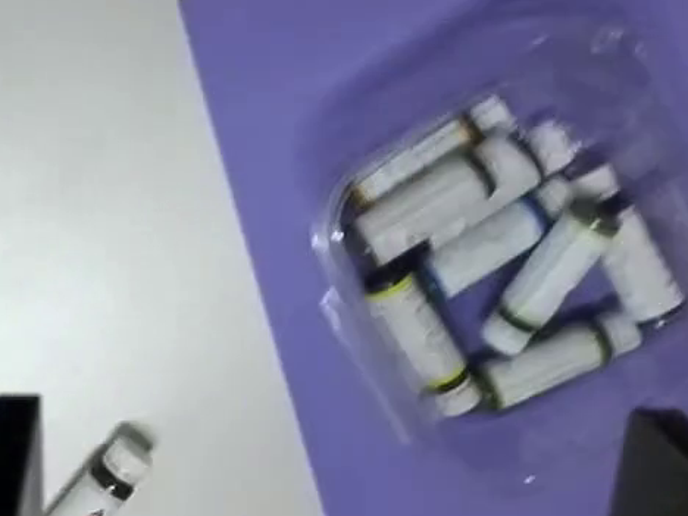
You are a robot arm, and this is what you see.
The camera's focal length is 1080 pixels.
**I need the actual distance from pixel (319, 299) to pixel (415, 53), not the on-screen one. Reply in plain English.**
A straight line from pixel (319, 299) to pixel (415, 53) would be 121 mm long.

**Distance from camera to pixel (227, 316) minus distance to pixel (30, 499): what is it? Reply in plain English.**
The depth gap between pixel (30, 499) and the farther pixel (227, 316) is 393 mm.

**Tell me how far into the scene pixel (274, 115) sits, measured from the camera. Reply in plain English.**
In this image, the depth of pixel (274, 115) is roughly 499 mm.

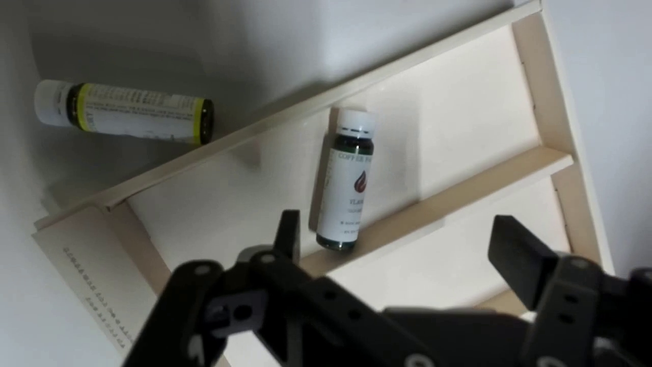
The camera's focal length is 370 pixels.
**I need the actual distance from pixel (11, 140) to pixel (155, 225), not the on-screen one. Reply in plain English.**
A straight line from pixel (11, 140) to pixel (155, 225) would be 82 mm long.

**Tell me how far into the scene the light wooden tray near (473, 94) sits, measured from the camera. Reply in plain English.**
In this image, the depth of the light wooden tray near (473, 94) is roughly 218 mm.

